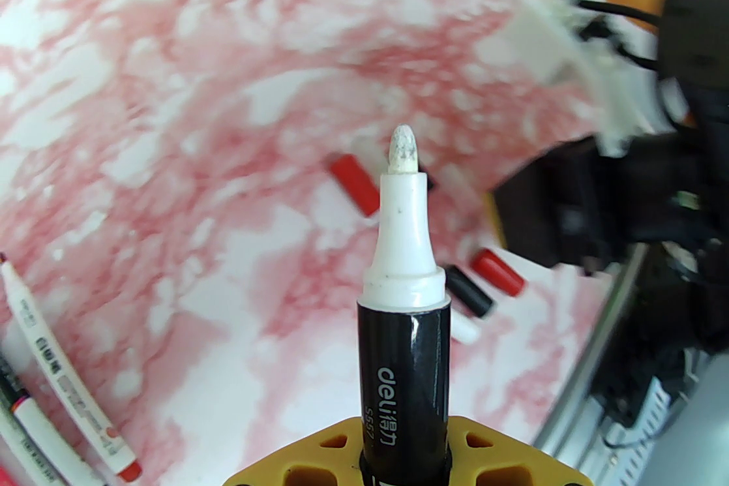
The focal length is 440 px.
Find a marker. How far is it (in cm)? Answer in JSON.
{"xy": [404, 301], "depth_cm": 6.5}
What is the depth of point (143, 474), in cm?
15.6
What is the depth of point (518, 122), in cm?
36.5
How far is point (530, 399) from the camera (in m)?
0.275
